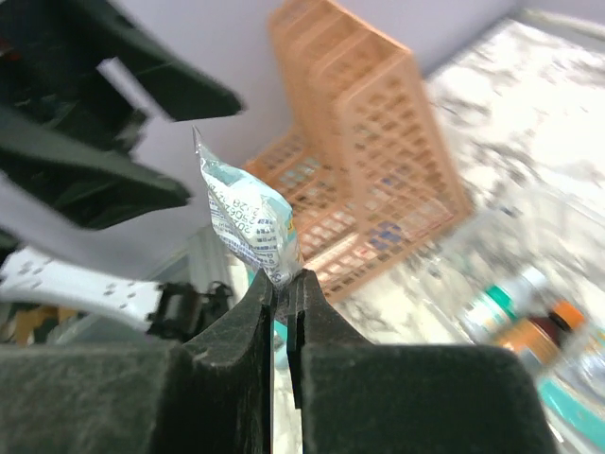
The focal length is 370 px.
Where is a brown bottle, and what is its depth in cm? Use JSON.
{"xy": [536, 338], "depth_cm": 36.1}
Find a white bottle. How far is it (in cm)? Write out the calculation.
Pixel: (505, 302)
Opposite edges: (466, 330), (543, 273)
Apparent span = √((543 - 466)² + (330 - 273)²) = 96 px
Actual span ≈ 10.3 cm
Depth = focal length × actual span / apparent span = 370 × 10.3 / 96 = 39.7 cm
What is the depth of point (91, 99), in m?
0.224
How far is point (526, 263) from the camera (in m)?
0.447
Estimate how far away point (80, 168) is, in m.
0.182
